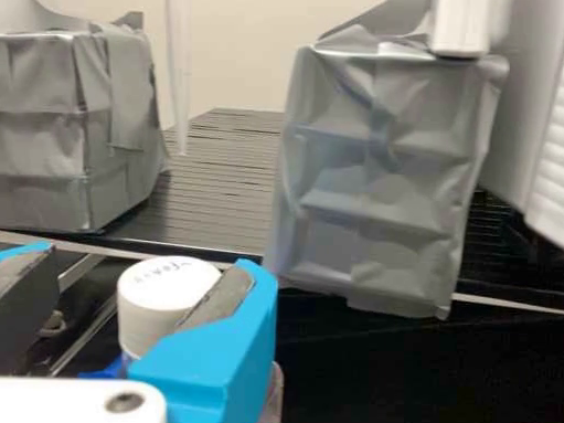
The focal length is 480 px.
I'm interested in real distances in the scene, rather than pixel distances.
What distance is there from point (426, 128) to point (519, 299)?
116 mm

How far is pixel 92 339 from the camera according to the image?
45.5 cm

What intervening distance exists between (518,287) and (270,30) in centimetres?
77.1

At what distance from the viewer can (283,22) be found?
903 mm

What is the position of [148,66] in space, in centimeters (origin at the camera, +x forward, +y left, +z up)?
(34.5, 9.4, 10.2)

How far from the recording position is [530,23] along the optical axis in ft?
0.74

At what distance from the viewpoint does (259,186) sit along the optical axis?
410mm

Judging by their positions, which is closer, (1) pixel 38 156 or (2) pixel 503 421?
(1) pixel 38 156

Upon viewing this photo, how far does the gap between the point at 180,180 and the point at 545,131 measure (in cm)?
28.7

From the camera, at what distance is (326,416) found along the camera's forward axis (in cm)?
36.0

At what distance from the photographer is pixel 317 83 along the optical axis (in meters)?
0.21

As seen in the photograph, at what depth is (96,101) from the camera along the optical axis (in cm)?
27.7

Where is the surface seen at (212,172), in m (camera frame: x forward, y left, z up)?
(0.441, 0.064, 0.035)

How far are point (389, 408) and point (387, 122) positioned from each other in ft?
0.82

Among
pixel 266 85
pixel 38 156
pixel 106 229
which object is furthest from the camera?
pixel 266 85

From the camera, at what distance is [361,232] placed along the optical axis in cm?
22.8

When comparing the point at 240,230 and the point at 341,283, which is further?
the point at 240,230

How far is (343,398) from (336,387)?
1.1 cm

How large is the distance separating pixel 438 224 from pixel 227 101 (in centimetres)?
81.9

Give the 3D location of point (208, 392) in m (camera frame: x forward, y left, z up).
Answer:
(0.069, 0.011, -0.026)

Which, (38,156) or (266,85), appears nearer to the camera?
(38,156)

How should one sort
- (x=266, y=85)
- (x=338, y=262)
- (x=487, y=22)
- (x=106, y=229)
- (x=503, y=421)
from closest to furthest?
(x=487, y=22), (x=338, y=262), (x=106, y=229), (x=503, y=421), (x=266, y=85)

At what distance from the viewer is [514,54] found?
240 mm
